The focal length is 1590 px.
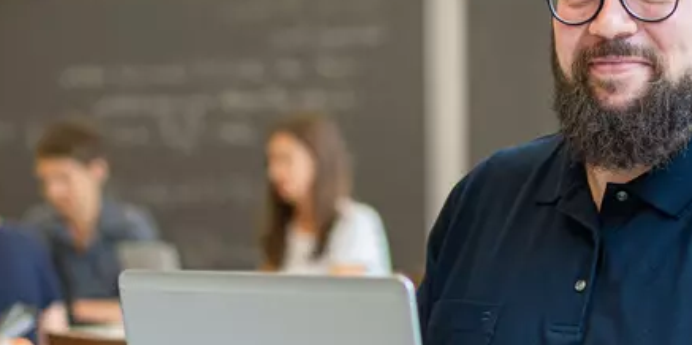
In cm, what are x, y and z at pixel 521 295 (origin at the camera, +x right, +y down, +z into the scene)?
(20, 14, 180)

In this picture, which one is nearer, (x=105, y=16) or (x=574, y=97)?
(x=574, y=97)

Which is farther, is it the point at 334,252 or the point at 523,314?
the point at 334,252

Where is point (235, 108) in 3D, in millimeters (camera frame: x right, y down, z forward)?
(-482, -279, 6909)

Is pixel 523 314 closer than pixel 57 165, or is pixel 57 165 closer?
pixel 523 314

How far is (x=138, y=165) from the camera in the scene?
7.01 metres

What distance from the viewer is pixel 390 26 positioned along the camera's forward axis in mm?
6727

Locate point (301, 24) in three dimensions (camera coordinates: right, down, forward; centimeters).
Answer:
(-19, -64, 683)

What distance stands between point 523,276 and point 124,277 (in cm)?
60

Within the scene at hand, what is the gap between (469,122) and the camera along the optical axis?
6.62 meters

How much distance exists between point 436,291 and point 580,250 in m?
0.23

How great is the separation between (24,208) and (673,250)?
5677 millimetres

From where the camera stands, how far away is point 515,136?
660 centimetres

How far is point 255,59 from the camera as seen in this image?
6.88 m

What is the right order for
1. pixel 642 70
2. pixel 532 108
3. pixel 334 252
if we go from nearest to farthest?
pixel 642 70 → pixel 334 252 → pixel 532 108

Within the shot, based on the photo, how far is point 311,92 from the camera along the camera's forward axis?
22.4 feet

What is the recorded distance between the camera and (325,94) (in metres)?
6.80

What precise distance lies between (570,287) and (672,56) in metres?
0.27

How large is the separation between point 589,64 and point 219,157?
5217 millimetres

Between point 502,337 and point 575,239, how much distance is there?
0.14 m

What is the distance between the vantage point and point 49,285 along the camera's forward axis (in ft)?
14.9

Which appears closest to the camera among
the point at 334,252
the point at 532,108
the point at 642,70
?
the point at 642,70

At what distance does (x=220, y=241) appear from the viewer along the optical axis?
6913 mm
